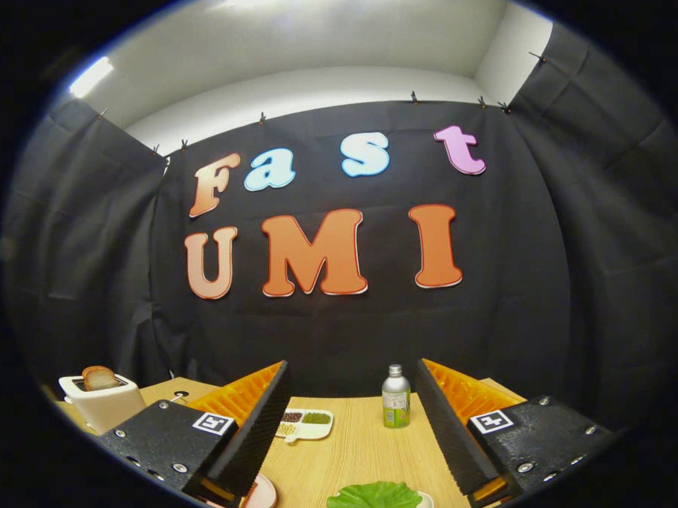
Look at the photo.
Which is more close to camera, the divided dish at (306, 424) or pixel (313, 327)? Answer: the divided dish at (306, 424)
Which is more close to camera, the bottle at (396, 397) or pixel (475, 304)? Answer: the bottle at (396, 397)
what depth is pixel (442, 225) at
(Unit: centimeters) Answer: 80.4 centimeters
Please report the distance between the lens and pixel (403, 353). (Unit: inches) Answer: 28.3 inches
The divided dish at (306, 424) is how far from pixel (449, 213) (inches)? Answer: 34.3 inches
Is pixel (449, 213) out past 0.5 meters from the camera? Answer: yep
